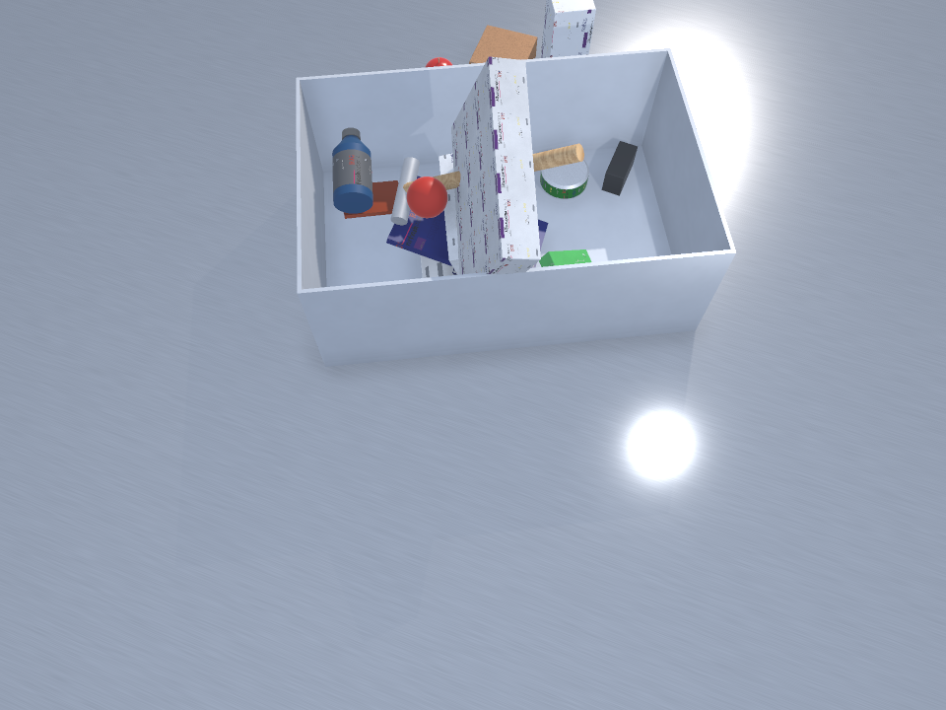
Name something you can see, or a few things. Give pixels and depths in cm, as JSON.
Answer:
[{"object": "box", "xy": [496, 174], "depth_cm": 100.0}, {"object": "bottle", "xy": [352, 174], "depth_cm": 119.8}]

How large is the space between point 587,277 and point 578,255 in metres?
0.20

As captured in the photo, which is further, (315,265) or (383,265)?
(383,265)

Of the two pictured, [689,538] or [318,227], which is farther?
[318,227]

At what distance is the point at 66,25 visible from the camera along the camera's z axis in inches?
62.41

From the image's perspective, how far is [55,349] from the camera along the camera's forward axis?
124.0cm

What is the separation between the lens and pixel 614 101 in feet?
4.34

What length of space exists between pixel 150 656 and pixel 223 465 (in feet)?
0.89

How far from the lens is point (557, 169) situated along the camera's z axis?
136.2 centimetres

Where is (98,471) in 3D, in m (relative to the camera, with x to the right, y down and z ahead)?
(-0.557, 0.173, 1.146)

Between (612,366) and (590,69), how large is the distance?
48.4cm

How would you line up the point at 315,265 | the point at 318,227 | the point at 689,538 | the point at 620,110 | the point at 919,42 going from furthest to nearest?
1. the point at 919,42
2. the point at 620,110
3. the point at 318,227
4. the point at 315,265
5. the point at 689,538

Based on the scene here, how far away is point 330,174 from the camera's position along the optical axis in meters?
1.40

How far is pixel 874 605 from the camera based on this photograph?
105.8 centimetres

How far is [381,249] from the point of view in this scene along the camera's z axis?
132.5 cm

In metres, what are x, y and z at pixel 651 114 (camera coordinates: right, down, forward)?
(0.314, -0.421, 1.354)

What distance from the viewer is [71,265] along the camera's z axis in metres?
1.31

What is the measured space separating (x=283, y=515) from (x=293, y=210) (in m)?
0.55
